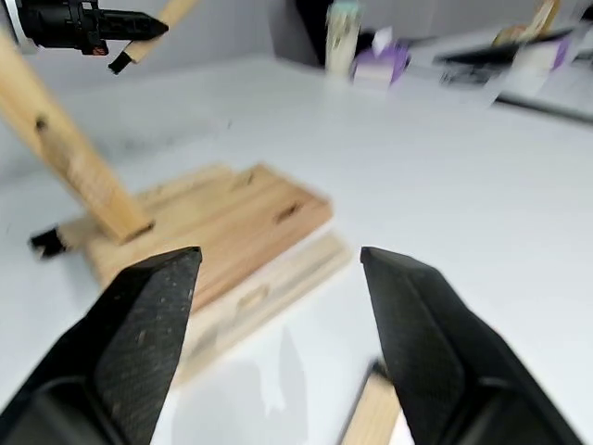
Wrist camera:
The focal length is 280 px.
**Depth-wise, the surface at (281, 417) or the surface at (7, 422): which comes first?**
the surface at (7, 422)

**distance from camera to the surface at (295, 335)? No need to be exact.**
approx. 217 millimetres

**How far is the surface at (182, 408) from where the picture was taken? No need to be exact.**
approx. 183 millimetres

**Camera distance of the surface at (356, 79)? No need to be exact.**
approx. 680 millimetres

